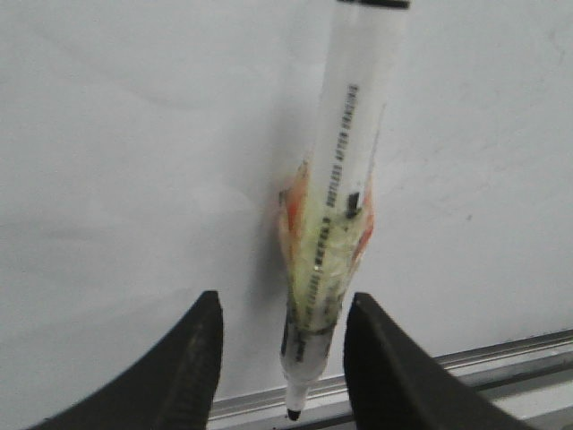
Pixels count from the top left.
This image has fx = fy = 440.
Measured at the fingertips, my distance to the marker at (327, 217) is 3.0 centimeters.
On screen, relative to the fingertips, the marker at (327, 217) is higher.
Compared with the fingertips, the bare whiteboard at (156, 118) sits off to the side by 3.4 centimeters left.
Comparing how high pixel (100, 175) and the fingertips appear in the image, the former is higher.
